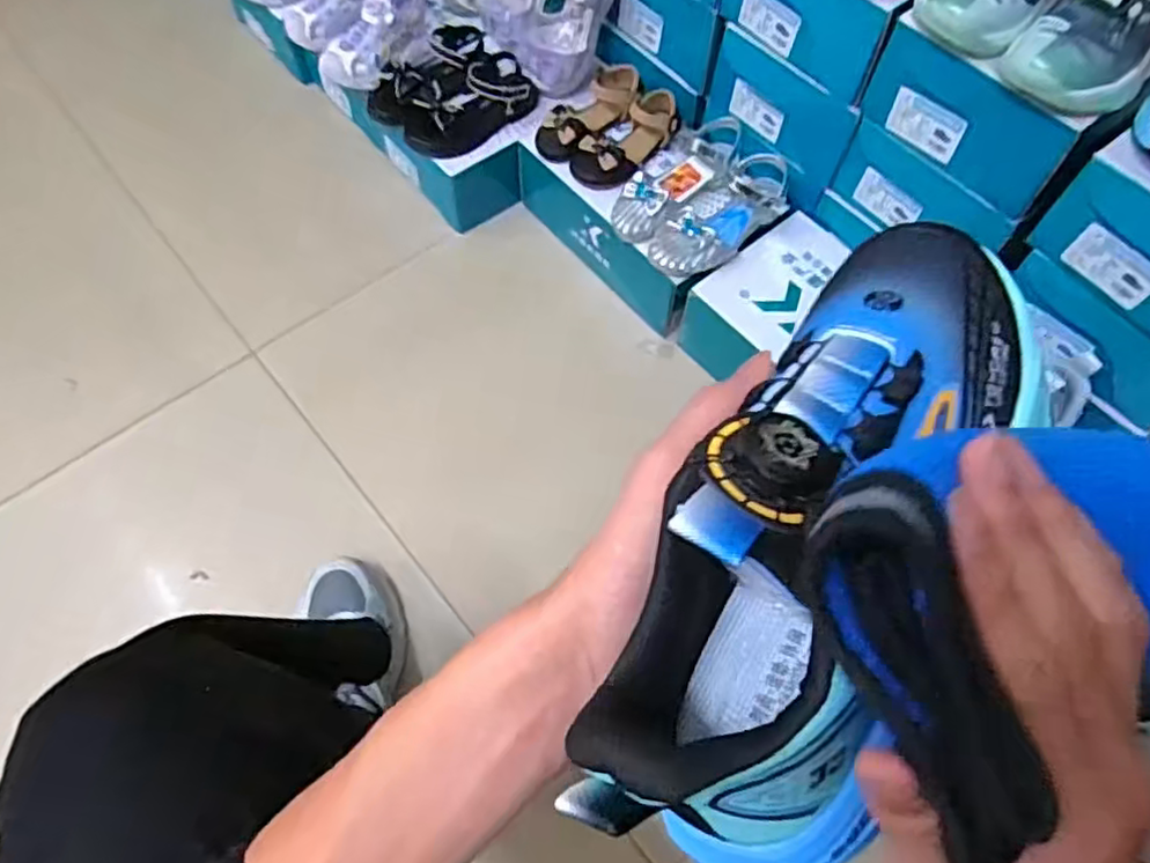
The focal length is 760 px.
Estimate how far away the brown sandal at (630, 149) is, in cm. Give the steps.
Opposite edges: (577, 181), (674, 97)
Actual size ≈ 17.3 cm
Size in the image = √((674 − 577)² + (181 − 97)²) = 128 px
Distance = focal length × actual size / size in the image = 760 × 17.3 / 128 = 102.7 cm
